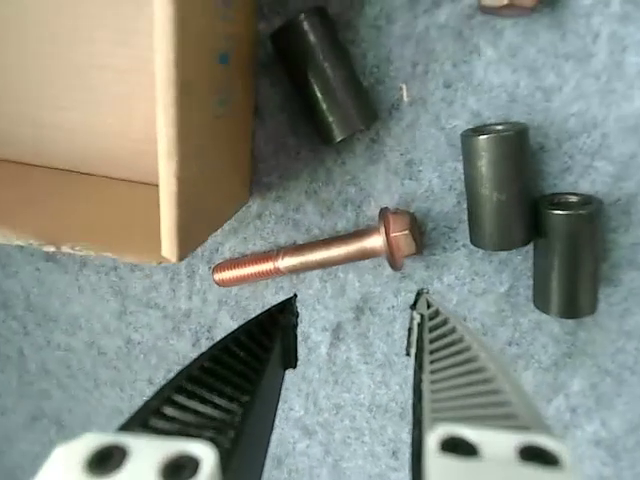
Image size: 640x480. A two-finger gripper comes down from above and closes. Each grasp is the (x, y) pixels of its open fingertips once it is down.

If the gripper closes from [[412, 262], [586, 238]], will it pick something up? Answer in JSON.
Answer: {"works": false, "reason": "blocked"}

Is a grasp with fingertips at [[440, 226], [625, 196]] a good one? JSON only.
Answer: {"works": true}

